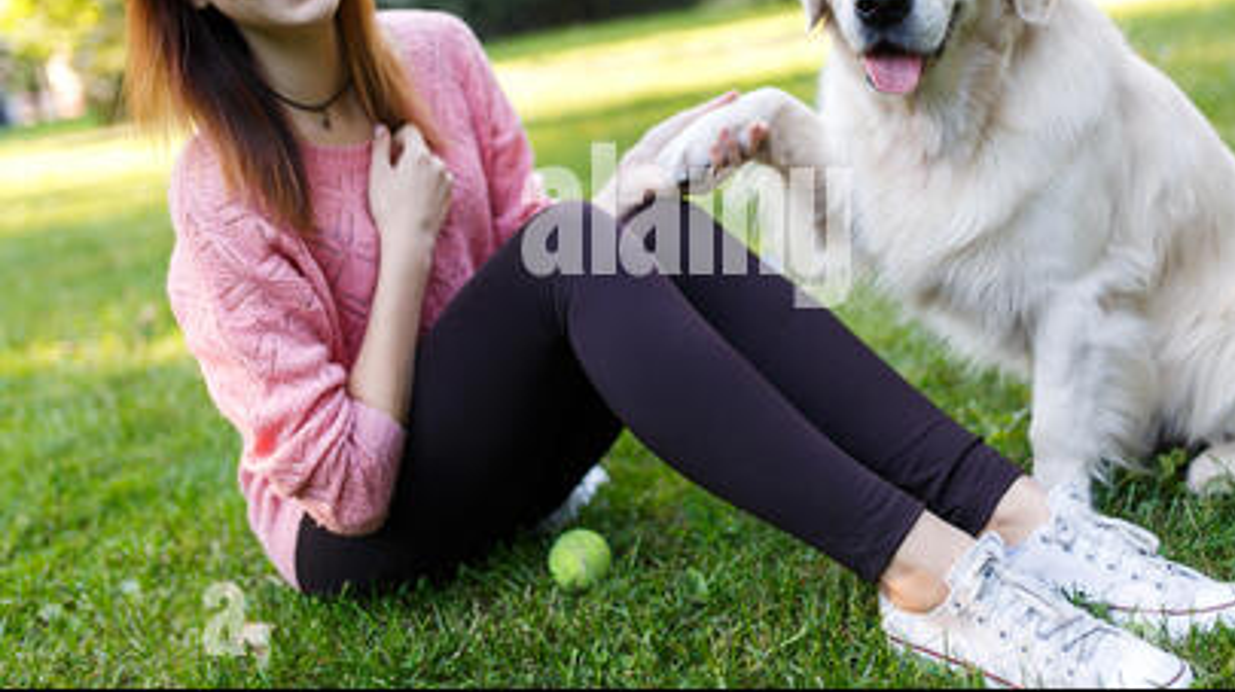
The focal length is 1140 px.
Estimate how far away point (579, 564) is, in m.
2.129
